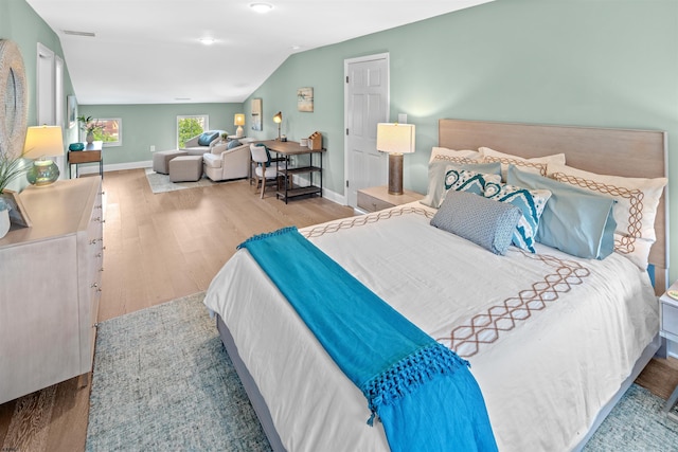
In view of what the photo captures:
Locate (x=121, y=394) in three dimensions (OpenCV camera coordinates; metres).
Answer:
(-1.13, 0.88, 1.93)

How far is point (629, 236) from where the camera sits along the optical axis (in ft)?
6.74

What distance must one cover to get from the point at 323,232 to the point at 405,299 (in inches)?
36.5

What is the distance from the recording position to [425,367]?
1.14 metres

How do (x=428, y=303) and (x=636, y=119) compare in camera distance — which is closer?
(x=428, y=303)

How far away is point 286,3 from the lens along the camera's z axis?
3.11m

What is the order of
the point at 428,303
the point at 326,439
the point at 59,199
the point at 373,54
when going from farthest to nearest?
the point at 373,54 → the point at 59,199 → the point at 428,303 → the point at 326,439

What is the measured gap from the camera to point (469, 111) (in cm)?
320

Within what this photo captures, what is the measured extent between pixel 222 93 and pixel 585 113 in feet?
23.7

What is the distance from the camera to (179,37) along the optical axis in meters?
4.62

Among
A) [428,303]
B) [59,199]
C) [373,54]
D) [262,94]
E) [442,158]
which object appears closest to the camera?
[428,303]

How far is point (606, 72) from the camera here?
2.31 m

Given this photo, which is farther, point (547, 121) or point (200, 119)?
point (200, 119)

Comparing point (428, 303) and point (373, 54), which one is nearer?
point (428, 303)

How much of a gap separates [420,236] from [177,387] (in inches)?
63.9

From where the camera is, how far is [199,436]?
168cm

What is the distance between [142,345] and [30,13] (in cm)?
305

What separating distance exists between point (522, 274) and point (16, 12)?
3.87m

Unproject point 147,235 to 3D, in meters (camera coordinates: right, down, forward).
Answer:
(-2.17, 0.11, 4.21)

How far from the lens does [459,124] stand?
128 inches

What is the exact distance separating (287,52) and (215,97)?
3.26m

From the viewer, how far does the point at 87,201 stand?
7.89 feet

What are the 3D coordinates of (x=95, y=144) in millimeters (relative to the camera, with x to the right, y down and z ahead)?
(-3929, -1318, 5996)
